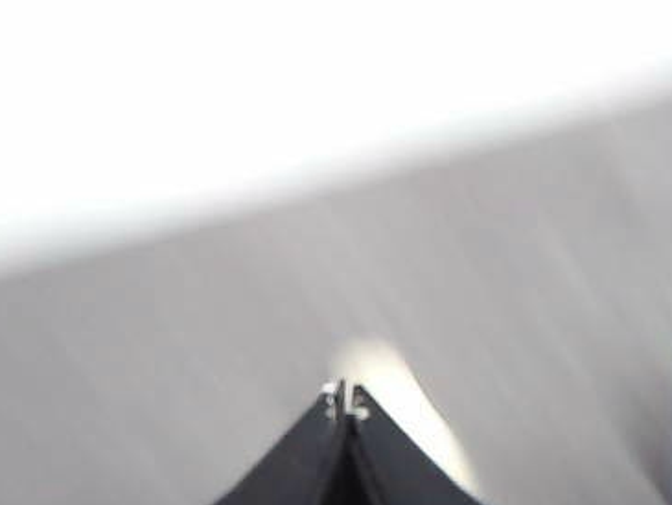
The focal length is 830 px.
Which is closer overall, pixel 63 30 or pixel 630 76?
pixel 63 30

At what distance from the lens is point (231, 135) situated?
0.794 meters

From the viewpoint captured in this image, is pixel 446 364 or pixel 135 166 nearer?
pixel 446 364

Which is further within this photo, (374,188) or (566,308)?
(374,188)

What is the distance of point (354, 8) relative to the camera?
77.5 cm

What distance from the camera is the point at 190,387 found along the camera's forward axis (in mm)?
630

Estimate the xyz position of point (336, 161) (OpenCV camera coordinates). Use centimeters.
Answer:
(0.0, -9.5, 86.6)

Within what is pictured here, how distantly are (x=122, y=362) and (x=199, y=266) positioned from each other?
12.7 cm

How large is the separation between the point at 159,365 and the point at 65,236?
0.650ft

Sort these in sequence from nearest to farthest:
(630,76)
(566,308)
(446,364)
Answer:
(446,364) < (566,308) < (630,76)

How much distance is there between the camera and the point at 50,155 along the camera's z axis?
0.729 metres

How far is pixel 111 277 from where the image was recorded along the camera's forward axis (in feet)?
2.423

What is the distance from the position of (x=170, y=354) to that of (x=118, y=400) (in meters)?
0.057

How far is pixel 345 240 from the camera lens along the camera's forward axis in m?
0.774

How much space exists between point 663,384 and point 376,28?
41.2cm

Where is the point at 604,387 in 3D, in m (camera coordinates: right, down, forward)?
(0.200, 0.101, 0.624)

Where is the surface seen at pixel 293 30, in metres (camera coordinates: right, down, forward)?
(-0.039, -0.203, 0.761)

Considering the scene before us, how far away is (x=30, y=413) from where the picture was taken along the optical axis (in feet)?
2.000

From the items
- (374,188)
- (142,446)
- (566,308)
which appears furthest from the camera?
(374,188)

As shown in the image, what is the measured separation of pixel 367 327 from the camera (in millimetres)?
682

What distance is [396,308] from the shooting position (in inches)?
27.58

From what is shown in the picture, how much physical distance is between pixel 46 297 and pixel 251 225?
193 millimetres

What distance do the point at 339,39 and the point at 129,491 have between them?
0.449m
